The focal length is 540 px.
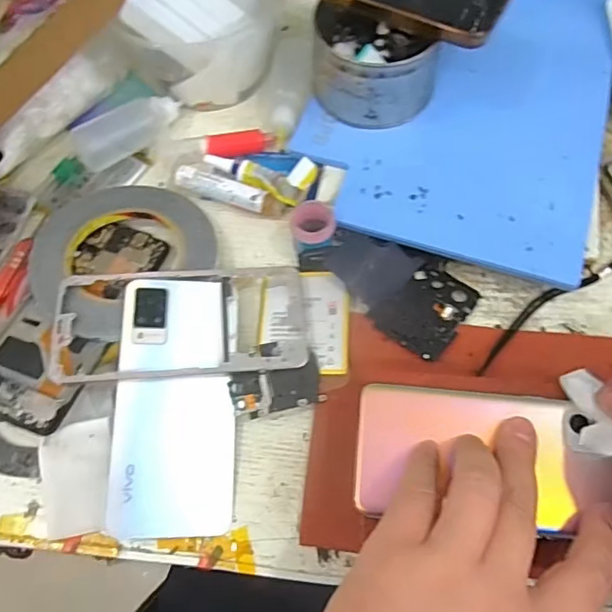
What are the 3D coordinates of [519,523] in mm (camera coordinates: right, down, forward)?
(97, 98, 245)

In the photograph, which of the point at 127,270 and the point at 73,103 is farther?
the point at 73,103

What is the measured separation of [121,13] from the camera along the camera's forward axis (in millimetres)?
395

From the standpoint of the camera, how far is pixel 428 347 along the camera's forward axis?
35.2cm

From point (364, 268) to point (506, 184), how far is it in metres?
0.120

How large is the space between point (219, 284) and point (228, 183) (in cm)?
8.9

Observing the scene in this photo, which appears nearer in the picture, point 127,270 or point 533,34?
point 127,270

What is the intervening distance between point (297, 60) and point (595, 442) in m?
0.362

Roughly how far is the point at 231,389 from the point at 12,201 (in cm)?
23.1

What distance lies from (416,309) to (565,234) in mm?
113

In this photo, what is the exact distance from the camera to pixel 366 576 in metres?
0.230

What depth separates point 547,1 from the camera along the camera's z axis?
0.460m

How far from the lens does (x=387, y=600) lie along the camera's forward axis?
219 mm

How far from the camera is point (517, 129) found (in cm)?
41.0

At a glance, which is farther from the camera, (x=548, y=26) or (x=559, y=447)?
(x=548, y=26)

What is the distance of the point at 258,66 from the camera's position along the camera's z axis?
448mm

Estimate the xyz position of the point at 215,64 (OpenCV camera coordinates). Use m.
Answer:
(-0.070, -0.189, 0.422)

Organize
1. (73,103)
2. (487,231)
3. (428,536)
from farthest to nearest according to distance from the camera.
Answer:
(73,103) > (487,231) > (428,536)

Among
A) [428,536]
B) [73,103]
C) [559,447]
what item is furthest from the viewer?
[73,103]

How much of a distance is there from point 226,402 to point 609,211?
1.023ft

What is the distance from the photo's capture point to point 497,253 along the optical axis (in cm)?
36.6

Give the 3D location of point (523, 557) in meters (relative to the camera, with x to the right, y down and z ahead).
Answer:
(0.096, 0.111, 0.237)

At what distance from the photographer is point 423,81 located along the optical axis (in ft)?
1.301
